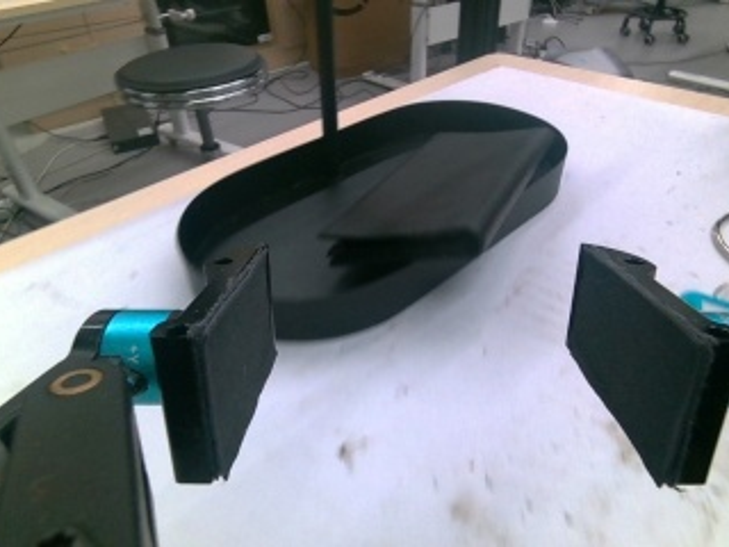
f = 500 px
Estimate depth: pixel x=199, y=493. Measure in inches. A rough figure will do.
Roughly 8 inches.
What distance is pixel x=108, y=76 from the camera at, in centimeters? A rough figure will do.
Roughly 168 centimeters.
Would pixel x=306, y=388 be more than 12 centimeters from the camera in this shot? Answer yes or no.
Yes.
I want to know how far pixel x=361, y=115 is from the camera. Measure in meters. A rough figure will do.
Roughly 0.54 meters.
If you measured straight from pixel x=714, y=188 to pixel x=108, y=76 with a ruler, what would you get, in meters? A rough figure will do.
Roughly 1.83 meters.
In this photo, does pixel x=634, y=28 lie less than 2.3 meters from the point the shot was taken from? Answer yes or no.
No.
